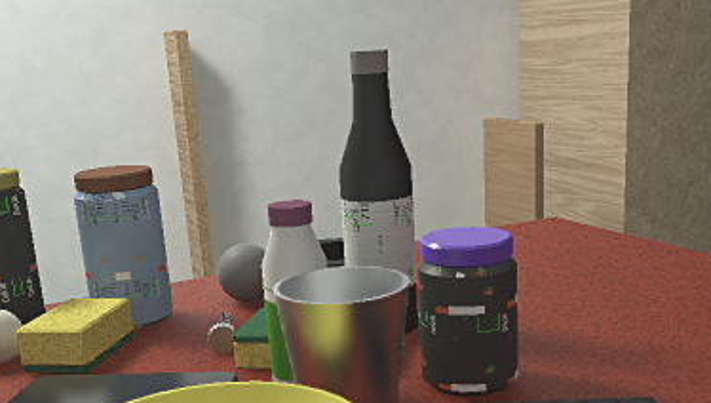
- deeper object, the sponge seen at x=75, y=335 vs the cup seen at x=346, y=335: sponge
- deeper object, the spot at x=386, y=149 vs the spot at x=371, y=322: spot at x=386, y=149
- deeper object, the spot at x=31, y=310 vs the spot at x=461, y=333: spot at x=31, y=310
- distance camera to the spot at x=166, y=386 (centimeters): 63
- range the sponge seen at x=75, y=335 to the cup seen at x=346, y=335 (centimeters): 27
- lens-to-spot at x=468, y=289 distance (centimeters): 58
- camera-to-spot at x=474, y=229 distance (centimeters): 63
- d(the spot at x=166, y=386, the spot at x=31, y=310) (centimeters): 24
